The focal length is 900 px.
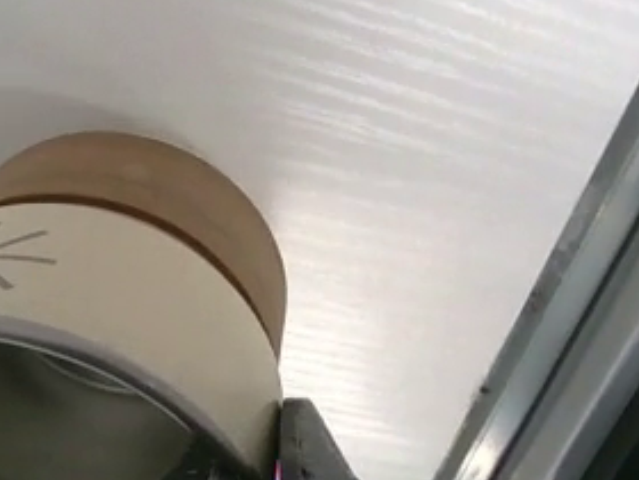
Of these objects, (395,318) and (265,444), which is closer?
(265,444)

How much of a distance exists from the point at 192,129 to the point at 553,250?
0.288ft

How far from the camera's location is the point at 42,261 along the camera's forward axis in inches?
4.71

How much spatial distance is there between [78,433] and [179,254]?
5.4cm

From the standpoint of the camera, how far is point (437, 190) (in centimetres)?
20.1

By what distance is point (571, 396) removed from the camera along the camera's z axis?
23.6 cm

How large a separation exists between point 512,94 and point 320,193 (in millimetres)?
46

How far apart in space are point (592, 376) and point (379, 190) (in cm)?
8.1

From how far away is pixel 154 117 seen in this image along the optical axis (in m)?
0.187

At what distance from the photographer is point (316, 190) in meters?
0.198

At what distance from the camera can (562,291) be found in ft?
0.748

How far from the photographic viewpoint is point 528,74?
7.51 inches

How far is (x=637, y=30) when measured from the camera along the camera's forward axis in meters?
0.189

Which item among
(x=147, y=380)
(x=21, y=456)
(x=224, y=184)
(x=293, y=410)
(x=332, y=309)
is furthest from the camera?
(x=332, y=309)

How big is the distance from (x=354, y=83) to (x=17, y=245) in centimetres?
8.8

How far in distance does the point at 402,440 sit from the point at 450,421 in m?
0.013

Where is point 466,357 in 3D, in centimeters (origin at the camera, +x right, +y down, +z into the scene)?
(3.6, 2.9, 22.3)

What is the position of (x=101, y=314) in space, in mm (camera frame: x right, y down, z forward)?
(-28, 10, 113)

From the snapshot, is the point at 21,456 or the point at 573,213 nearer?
the point at 21,456

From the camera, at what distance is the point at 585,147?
0.200m

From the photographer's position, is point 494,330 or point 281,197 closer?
point 281,197

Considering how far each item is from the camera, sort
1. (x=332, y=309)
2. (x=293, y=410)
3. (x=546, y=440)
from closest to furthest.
(x=293, y=410), (x=332, y=309), (x=546, y=440)

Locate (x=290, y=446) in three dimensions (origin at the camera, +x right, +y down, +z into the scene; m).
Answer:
(-0.004, 0.028, 0.118)
